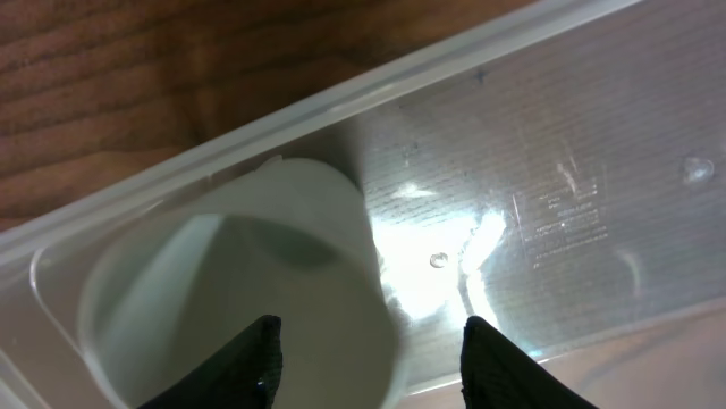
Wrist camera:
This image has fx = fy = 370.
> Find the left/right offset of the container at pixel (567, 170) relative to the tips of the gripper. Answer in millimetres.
87 millimetres to the right
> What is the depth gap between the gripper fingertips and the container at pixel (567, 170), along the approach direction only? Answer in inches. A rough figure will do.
3 inches
